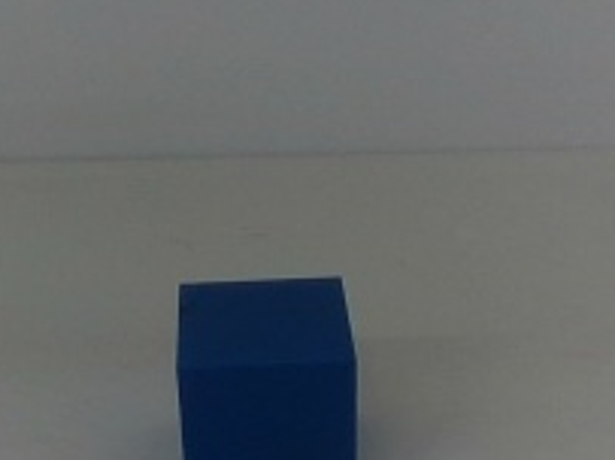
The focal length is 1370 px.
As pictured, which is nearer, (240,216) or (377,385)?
(377,385)

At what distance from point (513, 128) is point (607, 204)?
0.261 ft

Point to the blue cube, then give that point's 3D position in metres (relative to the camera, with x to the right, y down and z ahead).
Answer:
(268, 397), at (-0.011, 0.047, 0.381)

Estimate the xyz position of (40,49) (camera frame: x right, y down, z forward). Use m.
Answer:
(-0.124, -0.084, 0.641)

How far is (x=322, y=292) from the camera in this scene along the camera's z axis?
0.41 meters

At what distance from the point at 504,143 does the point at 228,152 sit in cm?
13.2

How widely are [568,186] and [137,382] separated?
24.2 cm

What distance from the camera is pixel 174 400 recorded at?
0.46m

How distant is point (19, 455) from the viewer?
1.402 feet

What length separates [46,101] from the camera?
0.65 meters

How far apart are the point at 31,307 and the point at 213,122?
0.563 ft

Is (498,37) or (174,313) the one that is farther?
(498,37)

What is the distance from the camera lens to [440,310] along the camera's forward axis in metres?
0.51

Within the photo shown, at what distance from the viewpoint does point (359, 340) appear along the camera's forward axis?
492mm

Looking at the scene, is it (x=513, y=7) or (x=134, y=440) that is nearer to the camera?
(x=134, y=440)

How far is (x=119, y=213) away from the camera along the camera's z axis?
0.60 m

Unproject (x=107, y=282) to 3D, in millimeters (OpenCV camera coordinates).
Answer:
(-79, 21, 538)

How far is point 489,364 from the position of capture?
0.47 m
